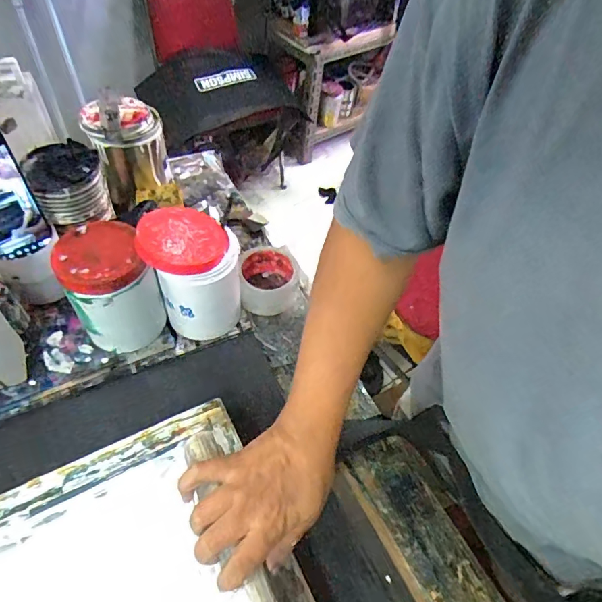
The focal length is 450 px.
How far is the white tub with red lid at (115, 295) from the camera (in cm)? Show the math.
Edges: (80, 227), (138, 350)
True span ≈ 16.8 cm
Span in the image = sqrt((138 - 80)^2 + (350 - 227)^2) = 136 px
Distance = focal length * true span / span in the image = 450 * 16.8 / 136 = 55.6 cm
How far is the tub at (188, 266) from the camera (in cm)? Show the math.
Edges: (189, 207), (189, 340)
True span ≈ 17.2 cm
Span in the image = 340 - 207 = 133 px
Distance = focal length * true span / span in the image = 450 * 17.2 / 133 = 58.2 cm
